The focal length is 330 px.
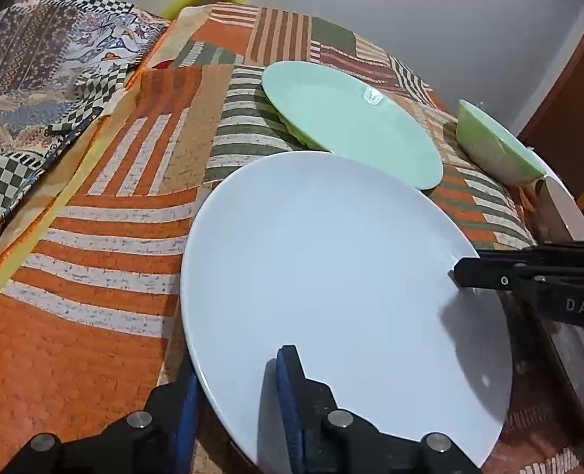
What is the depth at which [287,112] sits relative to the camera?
0.233 metres

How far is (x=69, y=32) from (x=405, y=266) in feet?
2.490

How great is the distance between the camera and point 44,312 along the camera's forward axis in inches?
4.83

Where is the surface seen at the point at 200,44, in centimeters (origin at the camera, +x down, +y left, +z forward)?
(-32.2, 13.5, 45.9)

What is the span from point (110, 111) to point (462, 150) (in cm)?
40.9

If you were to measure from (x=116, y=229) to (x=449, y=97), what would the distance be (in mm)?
2108

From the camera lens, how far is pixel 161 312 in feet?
0.472

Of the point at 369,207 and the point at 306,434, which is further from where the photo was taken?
the point at 369,207

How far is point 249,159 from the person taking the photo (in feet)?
0.680

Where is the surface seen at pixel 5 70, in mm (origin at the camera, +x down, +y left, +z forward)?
(-364, 543, 401)

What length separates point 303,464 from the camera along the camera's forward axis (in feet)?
0.205

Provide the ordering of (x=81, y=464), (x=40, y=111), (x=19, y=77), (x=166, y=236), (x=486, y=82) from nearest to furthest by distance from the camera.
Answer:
(x=81, y=464)
(x=166, y=236)
(x=40, y=111)
(x=19, y=77)
(x=486, y=82)

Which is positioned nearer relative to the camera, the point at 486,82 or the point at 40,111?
the point at 40,111

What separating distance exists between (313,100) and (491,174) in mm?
225

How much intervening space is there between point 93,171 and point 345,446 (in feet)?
0.812

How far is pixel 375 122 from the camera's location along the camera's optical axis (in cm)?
31.6

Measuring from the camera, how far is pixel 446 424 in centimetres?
12.9

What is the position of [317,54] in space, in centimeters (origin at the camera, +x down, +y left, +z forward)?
(-38.0, -6.4, 60.8)

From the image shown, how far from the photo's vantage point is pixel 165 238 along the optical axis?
17.5cm

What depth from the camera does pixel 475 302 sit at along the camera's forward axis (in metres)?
0.185

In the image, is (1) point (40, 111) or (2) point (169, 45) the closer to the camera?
(1) point (40, 111)

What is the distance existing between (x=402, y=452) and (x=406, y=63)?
187.9 centimetres

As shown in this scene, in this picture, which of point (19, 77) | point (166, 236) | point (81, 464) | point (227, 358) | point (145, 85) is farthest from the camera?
point (19, 77)
